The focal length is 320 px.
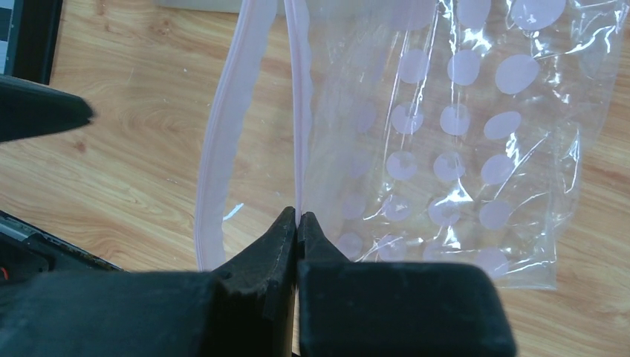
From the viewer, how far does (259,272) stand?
78 mm

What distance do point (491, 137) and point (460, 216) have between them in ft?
0.243

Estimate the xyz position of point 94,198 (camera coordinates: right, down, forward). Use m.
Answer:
(-0.255, 0.025, 0.371)

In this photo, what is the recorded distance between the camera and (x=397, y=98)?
298mm

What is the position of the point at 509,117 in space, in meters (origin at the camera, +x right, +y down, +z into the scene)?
(0.172, -0.052, 0.276)

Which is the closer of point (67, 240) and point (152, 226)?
point (152, 226)

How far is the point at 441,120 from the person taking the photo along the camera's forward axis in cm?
28.9

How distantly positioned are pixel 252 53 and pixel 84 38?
218mm

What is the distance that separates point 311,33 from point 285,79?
0.054m

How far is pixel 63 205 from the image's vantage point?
15.02 inches

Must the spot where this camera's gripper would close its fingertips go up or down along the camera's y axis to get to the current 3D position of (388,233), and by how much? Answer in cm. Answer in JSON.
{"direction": "down", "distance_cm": 3.5}

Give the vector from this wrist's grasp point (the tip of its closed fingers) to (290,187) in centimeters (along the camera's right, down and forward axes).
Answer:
(-1.5, -0.7, 16.9)

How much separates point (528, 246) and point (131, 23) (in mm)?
463

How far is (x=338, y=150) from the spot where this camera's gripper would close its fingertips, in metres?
0.169

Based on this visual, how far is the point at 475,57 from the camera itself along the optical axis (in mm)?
281

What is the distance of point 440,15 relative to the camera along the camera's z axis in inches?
11.28

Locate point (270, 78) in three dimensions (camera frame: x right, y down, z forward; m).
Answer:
(-0.041, -0.099, 0.321)

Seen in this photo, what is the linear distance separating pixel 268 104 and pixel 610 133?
0.974ft

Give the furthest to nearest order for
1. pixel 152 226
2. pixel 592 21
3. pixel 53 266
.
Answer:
pixel 53 266, pixel 152 226, pixel 592 21

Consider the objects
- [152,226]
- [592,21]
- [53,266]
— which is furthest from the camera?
[53,266]

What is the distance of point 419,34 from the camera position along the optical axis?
0.293 meters

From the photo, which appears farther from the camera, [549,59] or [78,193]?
[78,193]

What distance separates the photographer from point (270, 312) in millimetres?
61

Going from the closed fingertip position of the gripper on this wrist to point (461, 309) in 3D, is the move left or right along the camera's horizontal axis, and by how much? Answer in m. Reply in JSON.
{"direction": "right", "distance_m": 0.021}

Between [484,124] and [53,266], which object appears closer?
[484,124]

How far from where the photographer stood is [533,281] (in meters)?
0.271

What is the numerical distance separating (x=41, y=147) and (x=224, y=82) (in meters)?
0.257
